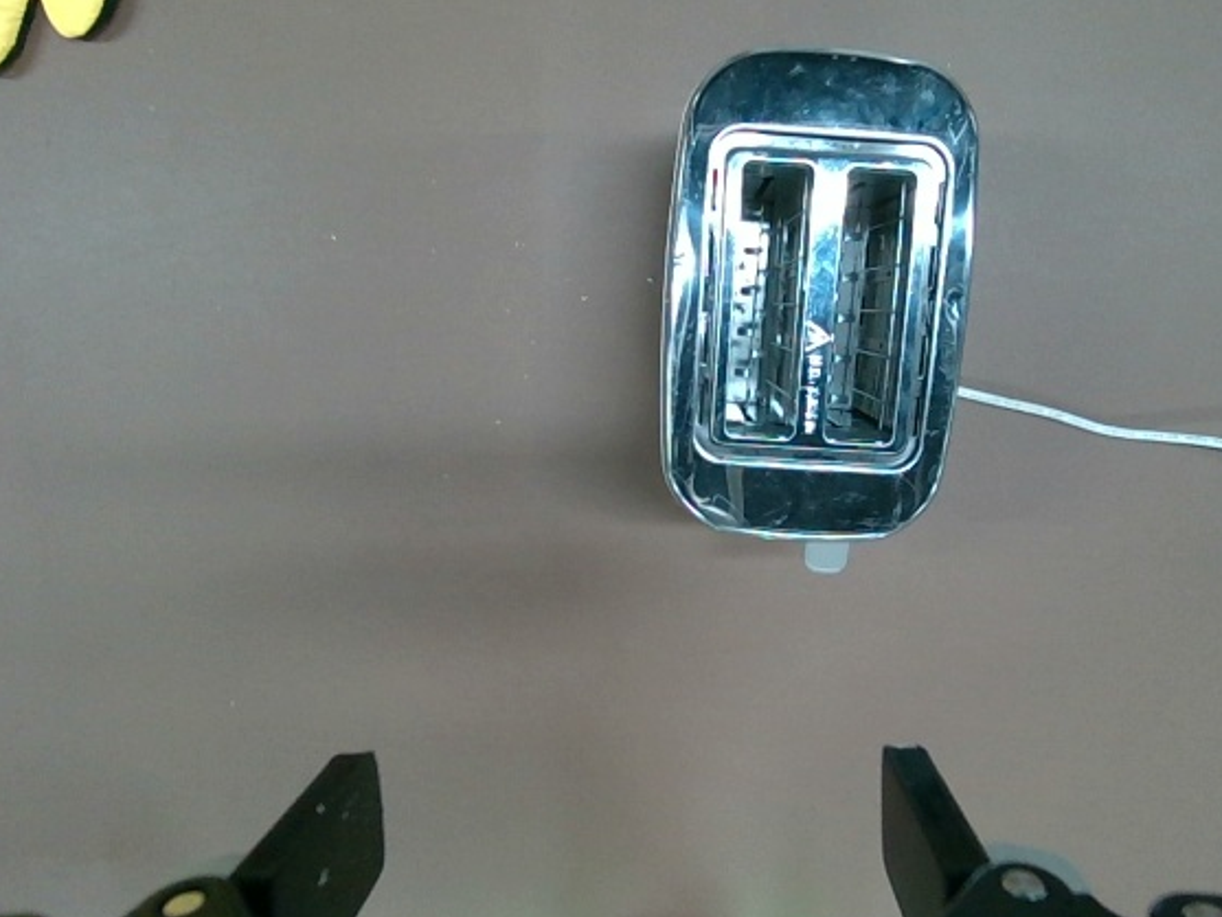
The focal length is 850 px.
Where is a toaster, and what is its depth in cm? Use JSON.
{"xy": [821, 354], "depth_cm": 43.4}
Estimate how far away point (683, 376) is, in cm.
43.5
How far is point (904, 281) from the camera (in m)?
0.436
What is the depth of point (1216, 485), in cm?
62.9
